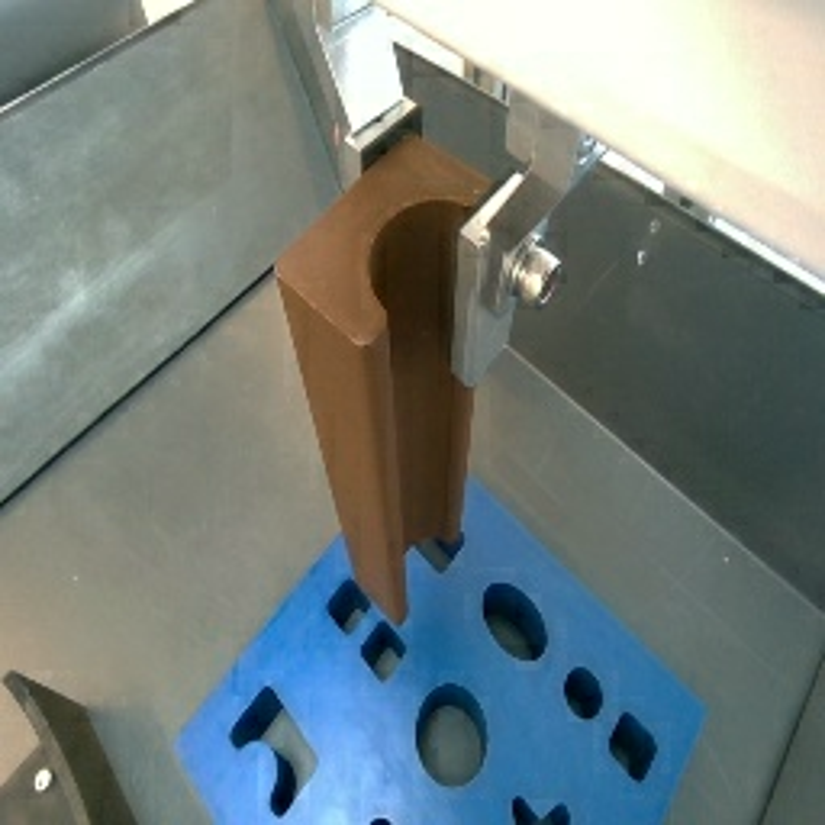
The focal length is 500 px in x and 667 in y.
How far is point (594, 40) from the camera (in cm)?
6.6
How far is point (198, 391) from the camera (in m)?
0.480
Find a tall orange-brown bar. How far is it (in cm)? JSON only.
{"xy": [368, 291], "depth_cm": 11.1}
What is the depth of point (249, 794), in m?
0.288
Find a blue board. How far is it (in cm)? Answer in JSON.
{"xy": [575, 720], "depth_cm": 29.6}
